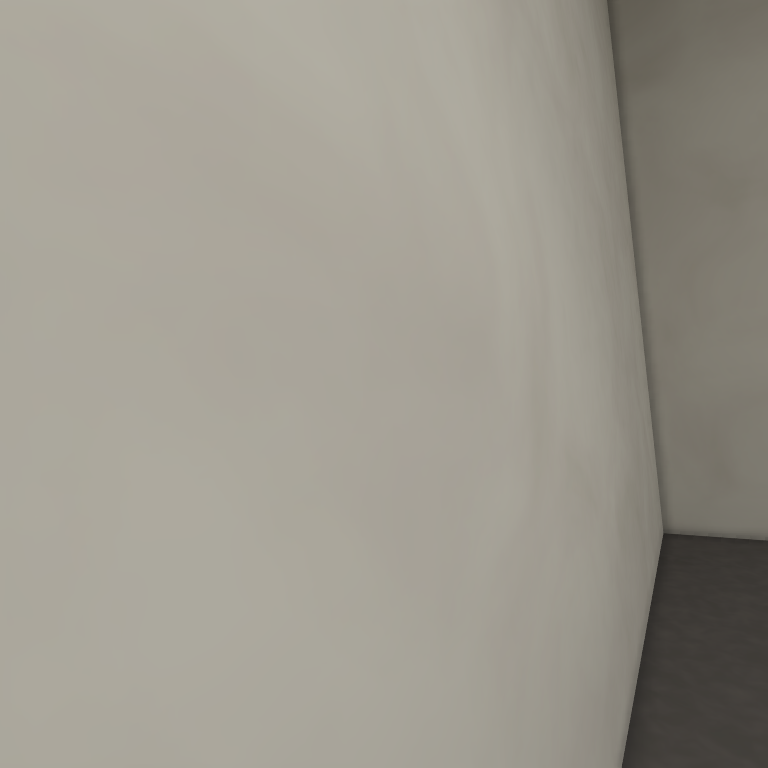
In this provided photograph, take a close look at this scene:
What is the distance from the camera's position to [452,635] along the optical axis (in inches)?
12.84

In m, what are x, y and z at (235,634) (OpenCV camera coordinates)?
(-0.056, 0.095, 0.181)

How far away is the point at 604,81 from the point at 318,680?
1764mm

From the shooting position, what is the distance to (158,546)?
0.159 meters

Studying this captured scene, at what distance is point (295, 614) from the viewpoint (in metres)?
0.208

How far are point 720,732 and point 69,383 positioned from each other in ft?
3.639

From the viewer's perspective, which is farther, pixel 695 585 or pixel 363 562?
pixel 695 585

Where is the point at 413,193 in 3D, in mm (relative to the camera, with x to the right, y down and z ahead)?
(21, -134, 336)

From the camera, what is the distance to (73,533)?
13.9cm

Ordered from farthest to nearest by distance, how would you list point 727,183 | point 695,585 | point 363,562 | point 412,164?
point 727,183
point 695,585
point 412,164
point 363,562

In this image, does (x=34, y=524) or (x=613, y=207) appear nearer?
(x=34, y=524)

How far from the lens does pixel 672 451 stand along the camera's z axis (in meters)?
1.732

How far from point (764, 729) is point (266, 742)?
102.3cm

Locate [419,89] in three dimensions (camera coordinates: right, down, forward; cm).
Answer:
(2.7, -22.1, 35.9)

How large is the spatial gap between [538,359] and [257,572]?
17.81 inches

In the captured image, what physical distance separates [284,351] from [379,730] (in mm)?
203

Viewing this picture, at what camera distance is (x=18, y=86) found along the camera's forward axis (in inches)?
5.39

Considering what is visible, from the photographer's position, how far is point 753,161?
61.71 inches

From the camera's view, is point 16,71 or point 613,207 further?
point 613,207

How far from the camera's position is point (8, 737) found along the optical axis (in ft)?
0.401

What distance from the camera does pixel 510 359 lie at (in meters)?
0.480

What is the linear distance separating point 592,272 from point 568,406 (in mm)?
404

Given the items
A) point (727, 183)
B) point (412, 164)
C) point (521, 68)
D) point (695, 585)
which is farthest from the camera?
point (727, 183)
